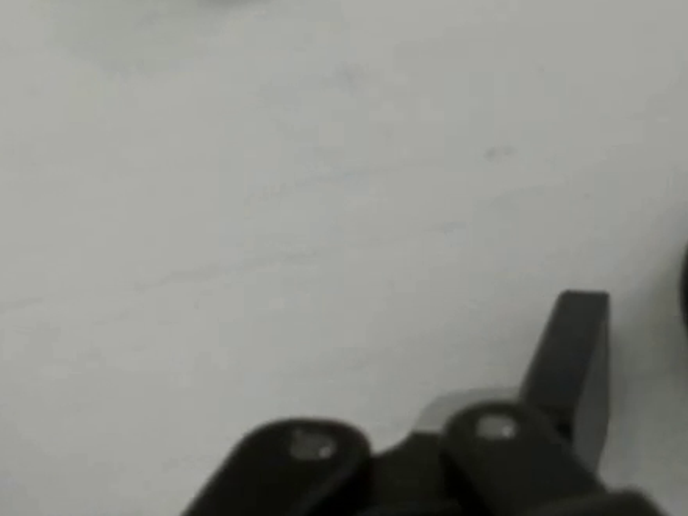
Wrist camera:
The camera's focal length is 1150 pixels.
Operator: Taking depth into account, what's the distance between point [526, 39] and point [361, 171]? A rough figure will do. Say it as you would aloud.
Robot: Three centimetres.
Operator: Taking depth into account, what's the distance between point [591, 77] and point [118, 149]? A rough figure will do. Say it as you would aloud.
Robot: Seven centimetres.
Operator: Would you say point [516, 47] sits under 40 centimetres away from the camera?
Robot: Yep.
Operator: Quick one: depth of point [591, 77]? A rough figure will do. Say it as you would aloud.
Robot: Seventeen centimetres.
